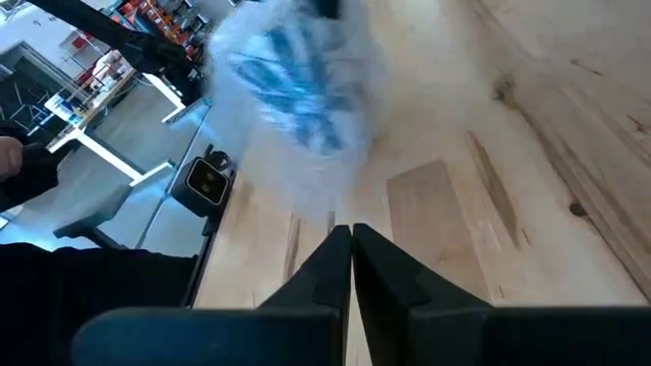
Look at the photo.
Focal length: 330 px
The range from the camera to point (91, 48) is two thousand eight hundred ninety-seven millimetres.
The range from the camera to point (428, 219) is two hundred one millimetres.
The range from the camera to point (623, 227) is one hundred thirty-eight millimetres.
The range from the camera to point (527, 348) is thirty-five millimetres.
